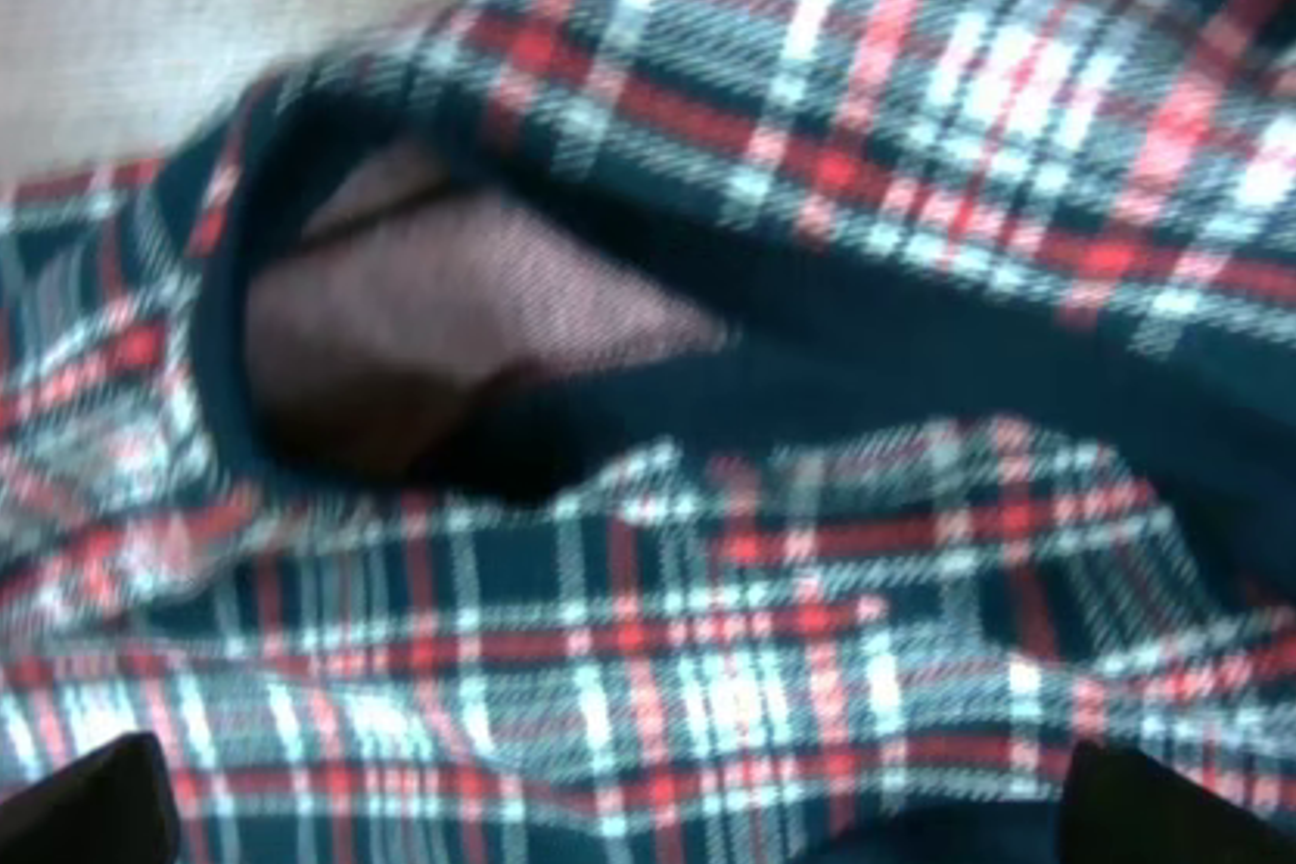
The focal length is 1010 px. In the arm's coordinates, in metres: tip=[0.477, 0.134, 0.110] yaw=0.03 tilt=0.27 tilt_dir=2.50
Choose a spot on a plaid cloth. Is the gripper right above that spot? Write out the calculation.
Plaid cloth: at (1266, 153)
Going straight down, the gripper lands at: (758, 469)
Gap right in the picture ≈ 0.068 m
Gap up in the picture ≈ 0.058 m
Picture right, in the arm's axes = (cos(yaw), sin(yaw)) = (cos(0.03), sin(0.03)) = (1.000, 0.030)
Picture up, in the arm's axes = (-sin(yaw), cos(yaw)) = (-0.030, 1.000)
Move = gap right × picture right + gap up × picture up = 0.068 × (1.000, 0.030) + 0.058 × (-0.030, 1.000) = (0.066, 0.060) m
Goal = tip + move = (0.477, 0.134) + (0.066, 0.060) = (0.543, 0.194) m
Distance to move = √(0.066² + 0.060²) = 0.089 m
Lined up (within 0.02 m)? 0.089 ≥ 0.02, so no
